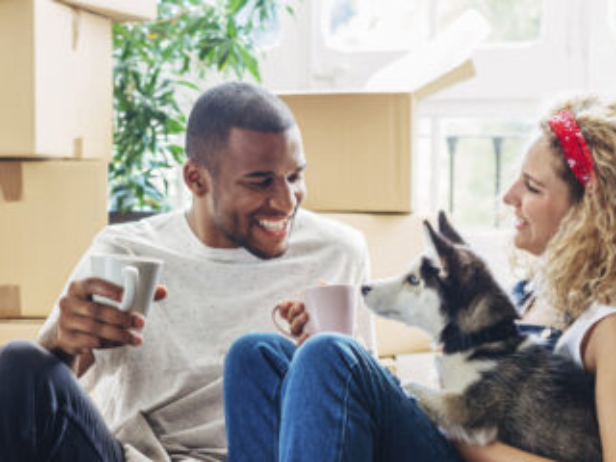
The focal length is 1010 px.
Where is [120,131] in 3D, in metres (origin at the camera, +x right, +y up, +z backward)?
(-0.58, 0.31, -3.08)

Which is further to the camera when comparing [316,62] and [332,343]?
[316,62]

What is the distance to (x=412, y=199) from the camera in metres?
2.44

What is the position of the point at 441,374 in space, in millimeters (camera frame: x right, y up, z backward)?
(166, -179, -1282)

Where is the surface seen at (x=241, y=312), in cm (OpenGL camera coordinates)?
(-11, -14, -170)

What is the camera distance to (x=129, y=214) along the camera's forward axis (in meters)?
2.81

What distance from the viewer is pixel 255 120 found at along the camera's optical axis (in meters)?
1.72

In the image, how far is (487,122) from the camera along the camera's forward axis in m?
3.62

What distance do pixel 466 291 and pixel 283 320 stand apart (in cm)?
46

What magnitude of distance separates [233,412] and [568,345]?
0.45m

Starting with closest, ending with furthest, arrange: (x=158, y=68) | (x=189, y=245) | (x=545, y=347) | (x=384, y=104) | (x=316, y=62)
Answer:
(x=545, y=347) < (x=189, y=245) < (x=384, y=104) < (x=158, y=68) < (x=316, y=62)

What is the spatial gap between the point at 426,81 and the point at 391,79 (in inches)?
4.8

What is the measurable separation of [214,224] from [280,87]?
197 centimetres

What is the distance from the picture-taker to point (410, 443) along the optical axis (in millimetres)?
1257

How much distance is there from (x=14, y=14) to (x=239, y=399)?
4.38ft

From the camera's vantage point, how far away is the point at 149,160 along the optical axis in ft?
10.4

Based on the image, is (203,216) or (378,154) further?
(378,154)

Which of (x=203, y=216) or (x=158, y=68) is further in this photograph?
(x=158, y=68)

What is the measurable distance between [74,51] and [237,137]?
930 millimetres

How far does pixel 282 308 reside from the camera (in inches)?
58.6

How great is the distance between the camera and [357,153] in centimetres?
241

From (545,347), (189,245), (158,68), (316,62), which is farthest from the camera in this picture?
(316,62)

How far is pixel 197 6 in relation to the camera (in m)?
3.30
